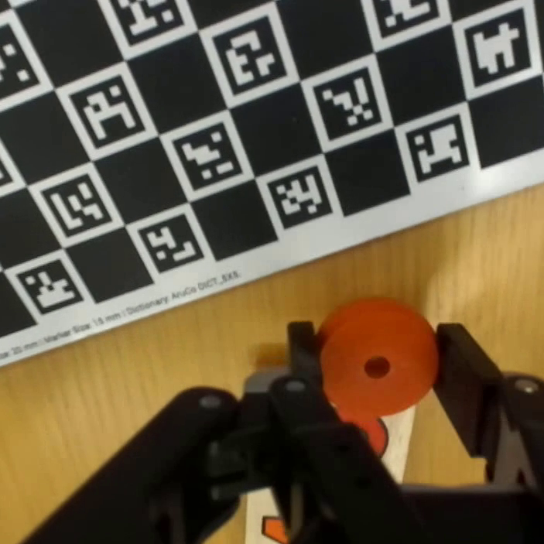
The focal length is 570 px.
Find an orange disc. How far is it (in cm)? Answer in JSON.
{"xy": [378, 340], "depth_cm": 15.7}
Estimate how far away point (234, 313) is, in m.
0.184
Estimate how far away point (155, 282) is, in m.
0.171
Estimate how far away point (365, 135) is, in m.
0.154
